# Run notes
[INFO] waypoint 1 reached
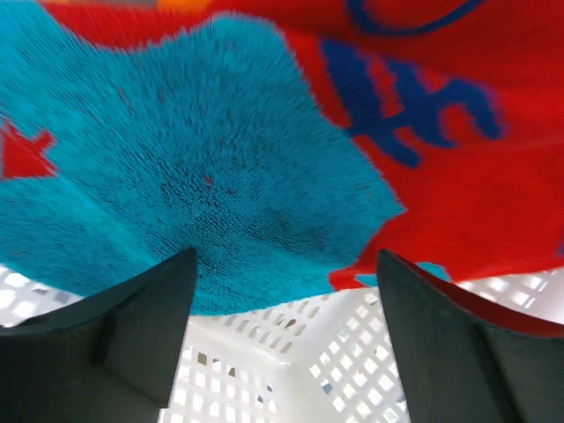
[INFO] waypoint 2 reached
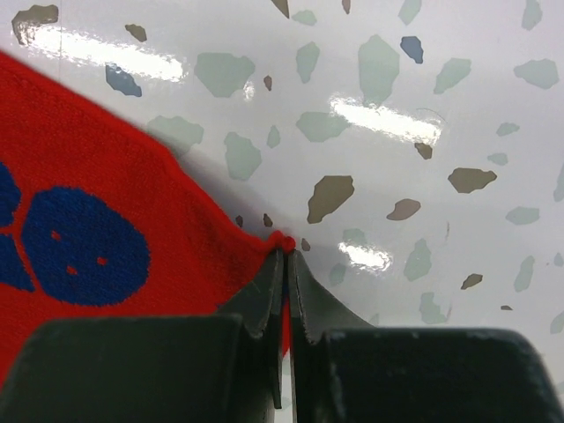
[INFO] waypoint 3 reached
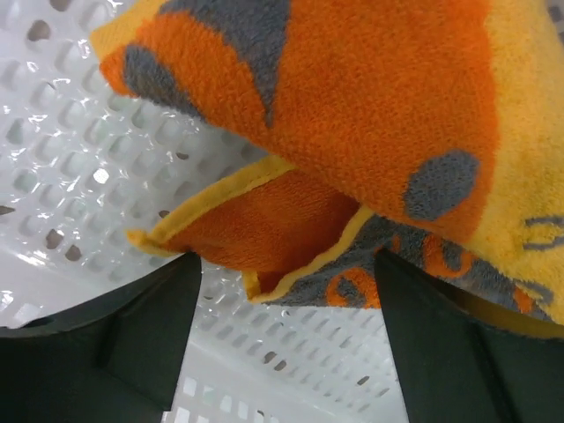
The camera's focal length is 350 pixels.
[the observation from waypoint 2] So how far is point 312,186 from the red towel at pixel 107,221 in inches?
Point 312,186 and the red towel at pixel 107,221 sit about 3.4 inches from each other.
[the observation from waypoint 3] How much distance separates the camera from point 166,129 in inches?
From where the picture was taken, point 166,129 is about 5.0 inches away.
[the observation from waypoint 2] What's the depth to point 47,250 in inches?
The camera sees point 47,250 at a depth of 5.8 inches.
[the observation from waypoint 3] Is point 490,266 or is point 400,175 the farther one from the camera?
Of point 490,266 and point 400,175, the one farther from the camera is point 490,266.
